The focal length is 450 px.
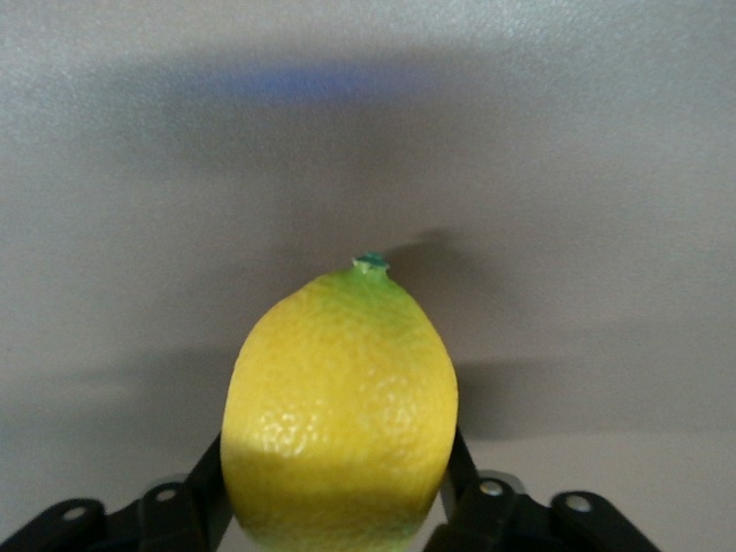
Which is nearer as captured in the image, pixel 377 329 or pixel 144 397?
pixel 377 329

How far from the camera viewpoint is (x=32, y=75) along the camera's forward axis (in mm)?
129

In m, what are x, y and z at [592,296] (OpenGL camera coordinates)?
(0.070, -0.006, -0.140)

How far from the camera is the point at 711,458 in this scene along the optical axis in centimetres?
16.2

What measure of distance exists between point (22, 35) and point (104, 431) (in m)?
0.150

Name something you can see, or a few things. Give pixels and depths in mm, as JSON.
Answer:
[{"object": "lemon", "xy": [340, 408], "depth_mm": 102}]

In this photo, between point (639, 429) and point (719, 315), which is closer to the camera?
point (719, 315)

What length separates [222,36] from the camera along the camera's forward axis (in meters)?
0.118

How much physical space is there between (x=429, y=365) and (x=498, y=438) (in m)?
0.076

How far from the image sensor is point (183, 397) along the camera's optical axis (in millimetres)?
177

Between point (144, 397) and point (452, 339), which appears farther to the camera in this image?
point (144, 397)

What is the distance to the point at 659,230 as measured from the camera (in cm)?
12.8

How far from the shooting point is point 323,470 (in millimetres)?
101

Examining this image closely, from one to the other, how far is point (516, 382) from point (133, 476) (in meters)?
0.174

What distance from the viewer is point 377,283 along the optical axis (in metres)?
0.121

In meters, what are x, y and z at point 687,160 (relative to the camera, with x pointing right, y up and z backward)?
(0.085, 0.032, -0.119)

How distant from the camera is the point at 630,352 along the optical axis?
14.7 cm

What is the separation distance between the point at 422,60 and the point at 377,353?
7.6cm
